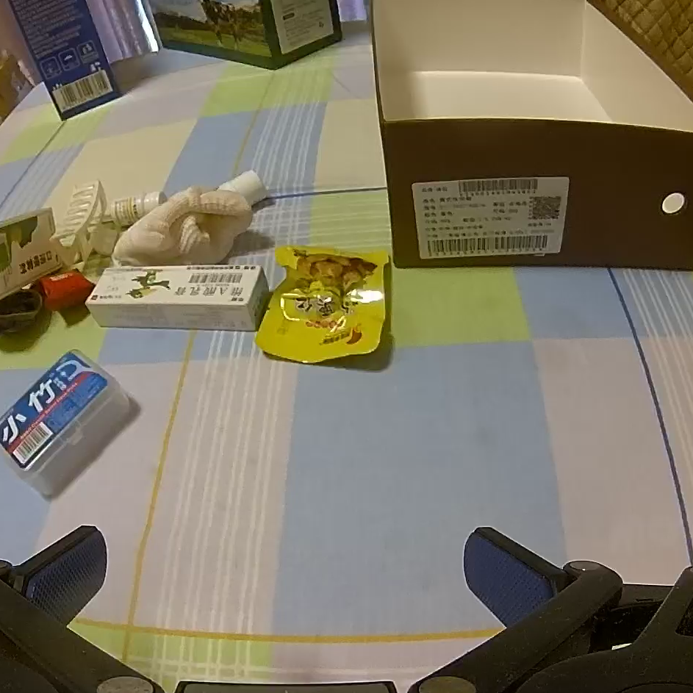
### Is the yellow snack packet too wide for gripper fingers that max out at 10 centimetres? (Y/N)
N

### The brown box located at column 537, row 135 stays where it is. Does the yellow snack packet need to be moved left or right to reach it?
right

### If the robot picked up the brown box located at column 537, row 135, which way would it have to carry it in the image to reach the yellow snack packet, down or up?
down

